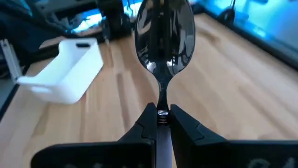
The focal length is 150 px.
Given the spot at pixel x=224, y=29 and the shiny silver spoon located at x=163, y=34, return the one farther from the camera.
It would be the spot at pixel x=224, y=29.
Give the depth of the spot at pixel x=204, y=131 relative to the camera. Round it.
That's 0.07 m.
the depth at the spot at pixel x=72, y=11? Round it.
About 0.87 m from the camera.
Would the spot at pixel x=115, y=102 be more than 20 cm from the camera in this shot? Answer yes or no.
Yes.
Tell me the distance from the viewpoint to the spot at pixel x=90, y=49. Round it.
Estimated at 0.42 m.
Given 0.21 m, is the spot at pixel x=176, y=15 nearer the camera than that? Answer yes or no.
Yes.
